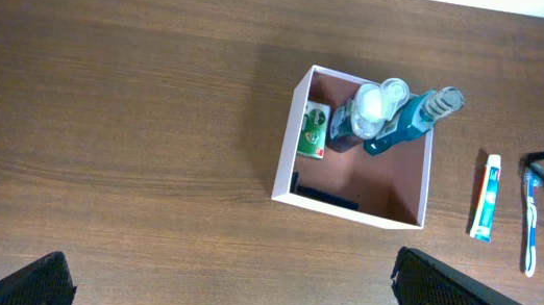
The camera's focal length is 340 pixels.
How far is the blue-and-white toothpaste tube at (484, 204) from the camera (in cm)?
58.5
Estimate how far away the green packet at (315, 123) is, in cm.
56.0
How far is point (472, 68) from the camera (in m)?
0.63
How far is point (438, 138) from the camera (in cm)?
58.6
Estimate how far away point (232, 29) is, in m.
0.59
